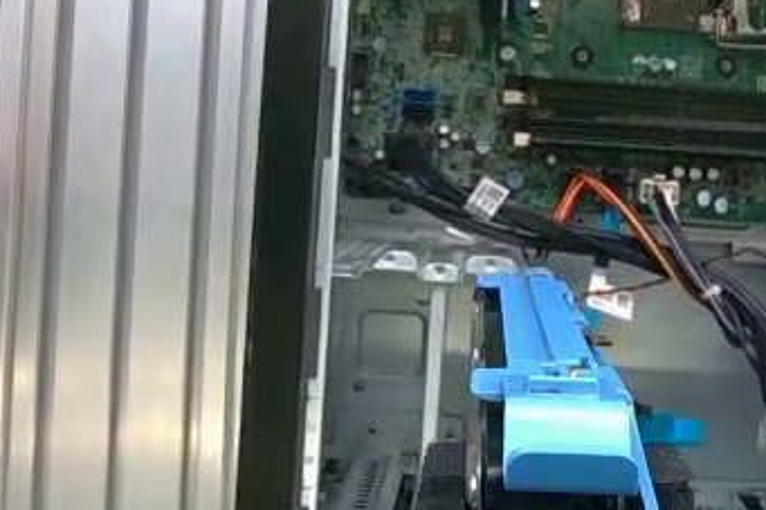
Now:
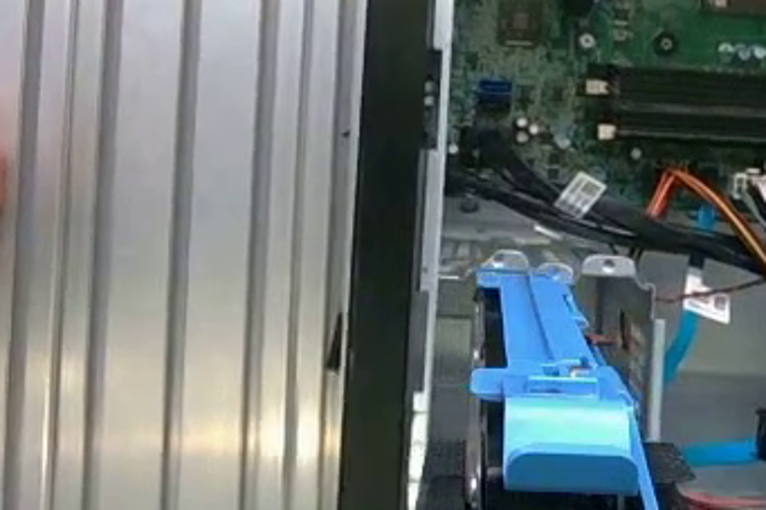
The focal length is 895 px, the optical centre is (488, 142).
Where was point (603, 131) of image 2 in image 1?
[519, 138]
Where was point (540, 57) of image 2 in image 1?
[463, 68]
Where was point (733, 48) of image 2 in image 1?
[646, 60]
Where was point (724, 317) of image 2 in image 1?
[627, 314]
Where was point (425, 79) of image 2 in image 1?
[319, 94]
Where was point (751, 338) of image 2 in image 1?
[663, 334]
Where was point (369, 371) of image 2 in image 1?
[266, 360]
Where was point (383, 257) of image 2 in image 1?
[279, 256]
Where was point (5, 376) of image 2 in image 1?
out of view
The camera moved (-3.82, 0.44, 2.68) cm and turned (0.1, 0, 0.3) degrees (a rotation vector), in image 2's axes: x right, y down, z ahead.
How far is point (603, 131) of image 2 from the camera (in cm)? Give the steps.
In image 1: (519, 138)
Lens distortion: small
Corrected for the turn = (519, 138) rotated by (-0.1, 0, -0.3) degrees = (519, 139)
Shift in x = 519 - 603 = -84 px
Pixels from centre = 519 - 488 = 31 px
Depth = (focal length * move right - pixels from centre * move ahead) / shift = (895 * (-3.82) - 31 * 2.68) / (-84) = (-3418.9 - 83.08) / (-84) = -3501.98 / (-84) = 41.7 cm
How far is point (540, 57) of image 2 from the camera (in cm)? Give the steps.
In image 1: (463, 68)
Lens distortion: small
Corrected for the turn = (463, 68) rotated by (-0.1, 0, -0.3) degrees = (463, 70)
Shift in x = 463 - 540 = -77 px
Pixels from centre = 463 - 488 = -25 px
Depth = (focal length * move right - pixels from centre * move ahead) / shift = (895 * (-3.82) - (-25) * 2.68) / (-77) = (-3418.9 - (-67)) / (-77) = -3351.9 / (-77) = 43.5 cm
